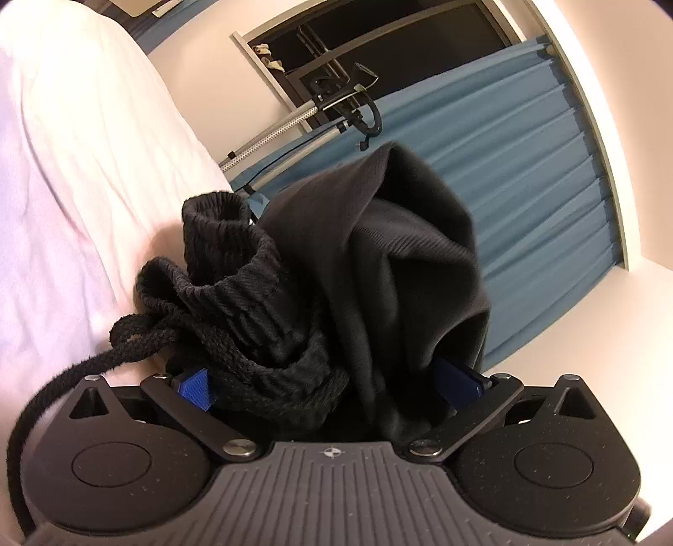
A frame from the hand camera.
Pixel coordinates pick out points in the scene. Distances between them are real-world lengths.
Query: Measure how far the spot at (214, 126) and the spot at (101, 213) are from each other.
Result: 4.6 feet
Query: From this vantage point, how far off is the spot at (101, 213)?
Result: 0.6 feet
Query: Depth check: which is nearer the camera, the spot at (85, 227) or the spot at (349, 39)?
Result: the spot at (85, 227)
Query: Does the spot at (523, 135) sit beyond the 7.9 feet mark from the camera? Return a boolean.
Result: false
